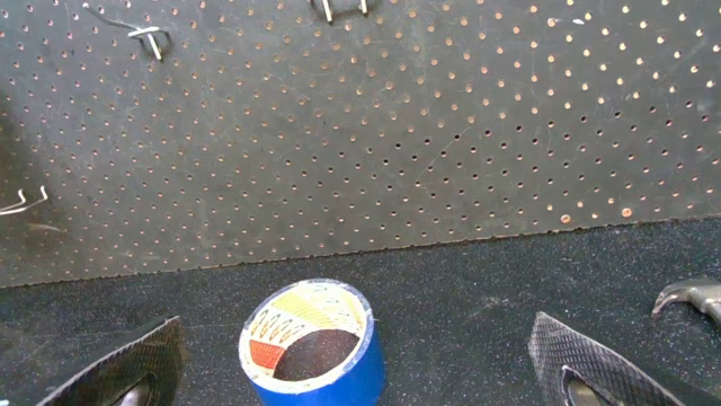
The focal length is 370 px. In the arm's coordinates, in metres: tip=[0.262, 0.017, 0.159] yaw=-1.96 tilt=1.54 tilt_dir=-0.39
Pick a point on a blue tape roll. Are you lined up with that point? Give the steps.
Blue tape roll: pixel (349, 387)
Spot straight below the gripper: below the image
Offset right in the image: about -0.029 m
Offset up in the image: about 0.060 m
Image right, in the arm's axes = (cos(yaw), sin(yaw)) = (cos(-1.96), sin(-1.96)) = (-0.379, -0.925)
Image up, in the arm's axes = (-sin(yaw), cos(yaw)) = (0.925, -0.379)
Move = offset right * image right + offset up * image up = -0.029 * (-0.379, -0.925) + 0.060 * (0.925, -0.379) = (0.066, 0.004) m
New position = tip + move = (0.262, 0.017) + (0.066, 0.004) = (0.328, 0.021) m
Distance to move = sqrt(0.066^2 + 0.004^2) = 0.066 m
Lined up (within 0.02 m)? 0.066 >= 0.02, so no
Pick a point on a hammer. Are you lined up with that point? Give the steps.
Hammer: pixel (696, 291)
Spot straight below the gripper: below the image
Offset right in the image: about 0.201 m
Offset up in the image: about 0.115 m
Image right, in the arm's axes = (cos(yaw), sin(yaw)) = (cos(-1.96), sin(-1.96)) = (-0.379, -0.925)
Image up, in the arm's axes = (-sin(yaw), cos(yaw)) = (0.925, -0.379)
Move = offset right * image right + offset up * image up = 0.201 * (-0.379, -0.925) + 0.115 * (0.925, -0.379) = (0.030, -0.230) m
New position = tip + move = (0.262, 0.017) + (0.030, -0.230) = (0.292, -0.213) m
Distance to move = sqrt(0.030^2 + (-0.230)^2) = 0.232 m
Lined up (within 0.02 m)? 0.232 >= 0.02, so no
